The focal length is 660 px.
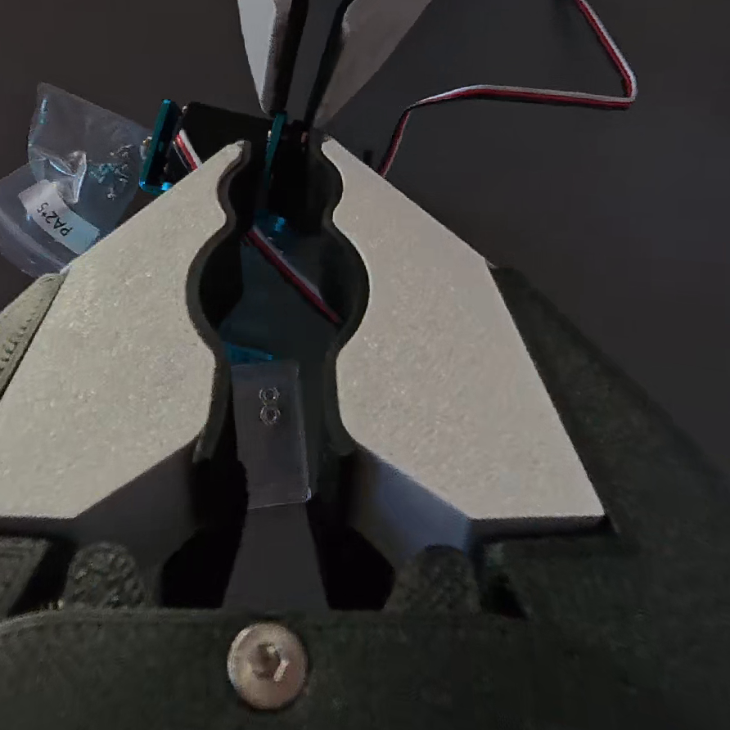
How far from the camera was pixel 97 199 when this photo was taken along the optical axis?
0.627 feet

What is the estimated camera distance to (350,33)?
0.127 meters

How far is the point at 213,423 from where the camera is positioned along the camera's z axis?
2.99 inches

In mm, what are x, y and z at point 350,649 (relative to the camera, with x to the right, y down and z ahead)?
(-2, 21, 58)

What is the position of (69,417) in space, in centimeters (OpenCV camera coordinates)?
(-3.4, 0.5, 7.4)

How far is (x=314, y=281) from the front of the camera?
19.9 cm

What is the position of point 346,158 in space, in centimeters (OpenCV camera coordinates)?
(-0.4, -3.9, 11.7)

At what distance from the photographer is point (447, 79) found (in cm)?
19.7

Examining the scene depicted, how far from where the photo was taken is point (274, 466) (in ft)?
0.659

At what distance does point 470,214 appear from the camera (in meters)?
0.199

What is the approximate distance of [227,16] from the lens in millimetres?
196

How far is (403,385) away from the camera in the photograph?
0.081 m
